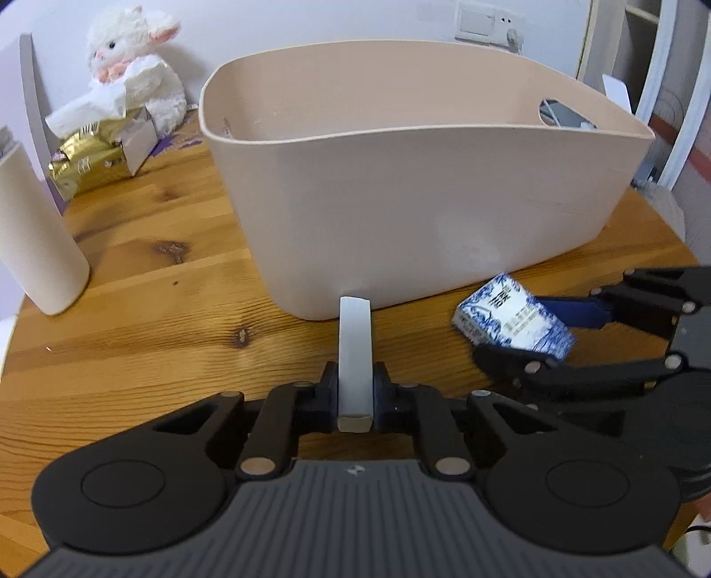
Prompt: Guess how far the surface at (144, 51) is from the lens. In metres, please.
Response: 0.302 metres

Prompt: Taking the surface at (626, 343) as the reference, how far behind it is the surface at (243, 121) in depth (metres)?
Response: 0.060 metres

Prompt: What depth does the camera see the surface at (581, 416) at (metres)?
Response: 0.087 metres

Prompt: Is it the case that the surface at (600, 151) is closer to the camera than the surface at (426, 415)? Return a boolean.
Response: False

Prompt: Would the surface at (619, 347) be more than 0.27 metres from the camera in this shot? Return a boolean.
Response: False

